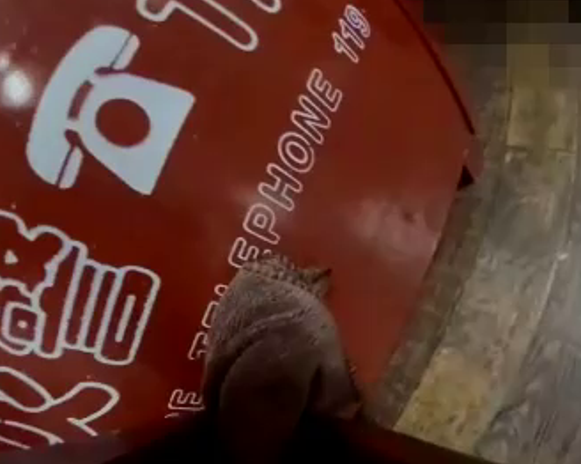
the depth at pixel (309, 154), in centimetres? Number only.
10.3
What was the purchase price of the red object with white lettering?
The price of the red object cannot be determined from the photo.
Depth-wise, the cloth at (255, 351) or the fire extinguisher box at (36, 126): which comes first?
fire extinguisher box
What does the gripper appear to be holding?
A brownish-grey cloth
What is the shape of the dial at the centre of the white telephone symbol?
Round
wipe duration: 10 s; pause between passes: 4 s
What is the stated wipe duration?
10 s
